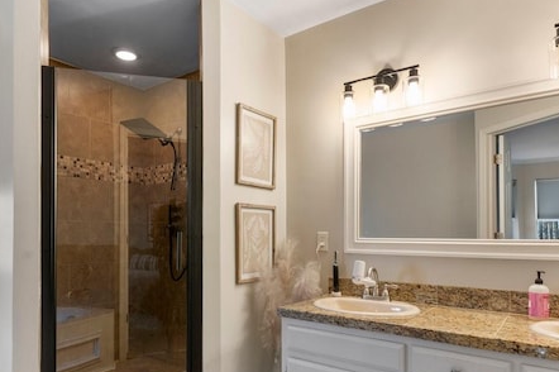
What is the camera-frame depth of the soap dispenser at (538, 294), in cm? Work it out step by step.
Edge pixels: (538, 270), (538, 319)
True size across the view ≈ 21.5 cm
Apparent size = 319 - 270 = 49 px
Focal length ≈ 390 px
Distance = focal length * true size / apparent size = 390 * 21.5 / 49 = 171.1 cm
